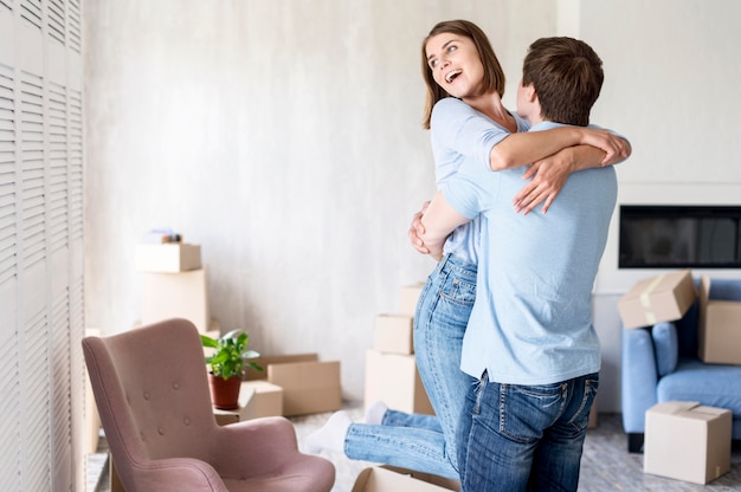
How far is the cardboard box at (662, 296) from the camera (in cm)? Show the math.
Edge pixels: (617, 309), (696, 290)
Physical size: about 39.7 cm
Size in pixels = sqrt((696 - 617)^2 + (309 - 290)^2) = 81 px
Focal length: about 910 px
Depth = focal length * physical size / size in pixels = 910 * 39.7 / 81 = 446.0 cm
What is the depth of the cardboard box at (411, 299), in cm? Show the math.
Edge pixels: (419, 281), (407, 315)
Physical size: about 19.4 cm
Size in pixels = sqrt((419 - 407)^2 + (315 - 281)^2) = 36 px
Depth = focal length * physical size / size in pixels = 910 * 19.4 / 36 = 490.4 cm
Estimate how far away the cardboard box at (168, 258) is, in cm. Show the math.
Edge pixels: (136, 260), (201, 256)
Physical size: about 32.6 cm
Size in pixels = sqrt((201 - 136)^2 + (260 - 256)^2) = 65 px
Depth = focal length * physical size / size in pixels = 910 * 32.6 / 65 = 456.4 cm
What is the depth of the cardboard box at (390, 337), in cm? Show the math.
Edge pixels: (393, 314), (393, 354)
Physical size: about 21.1 cm
Size in pixels = 354 - 314 = 40 px
Depth = focal length * physical size / size in pixels = 910 * 21.1 / 40 = 480.0 cm
